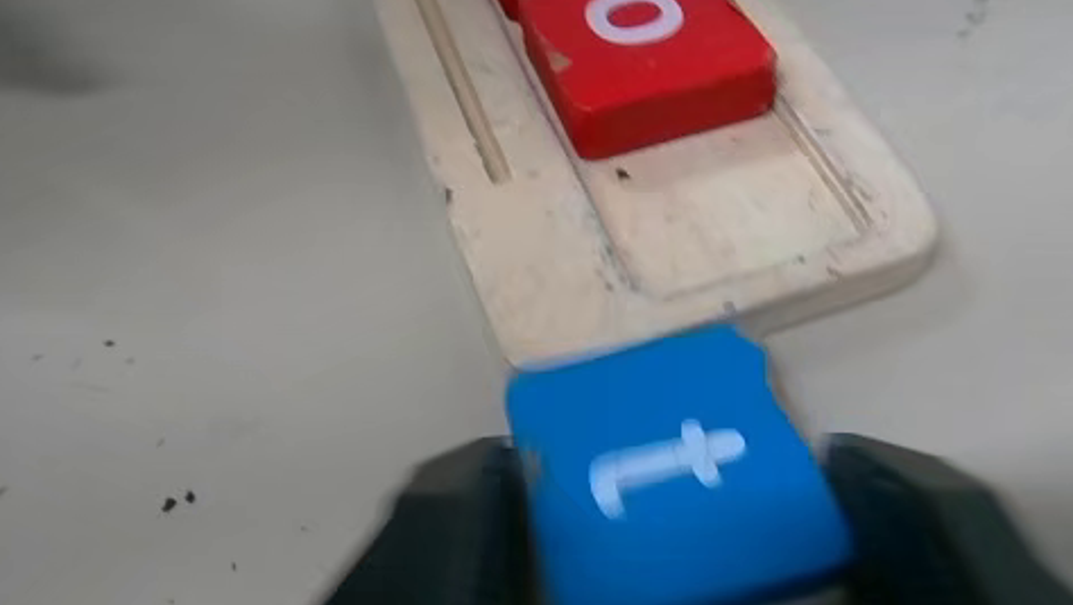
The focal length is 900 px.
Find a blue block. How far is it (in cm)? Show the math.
Pixel: (684, 504)
Edge pixels: (532, 517), (804, 446)
Size in the image = sqrt((804 - 532)**2 + (517 - 446)**2) = 281 px
True size ~ 2.8 cm
Depth = focal length * true size / size in the image = 900 * 2.8 / 281 = 9.0 cm
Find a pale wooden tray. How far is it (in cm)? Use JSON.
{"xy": [768, 220], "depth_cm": 11.9}
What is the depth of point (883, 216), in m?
0.119
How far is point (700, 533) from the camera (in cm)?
8.5
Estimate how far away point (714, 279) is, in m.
0.114
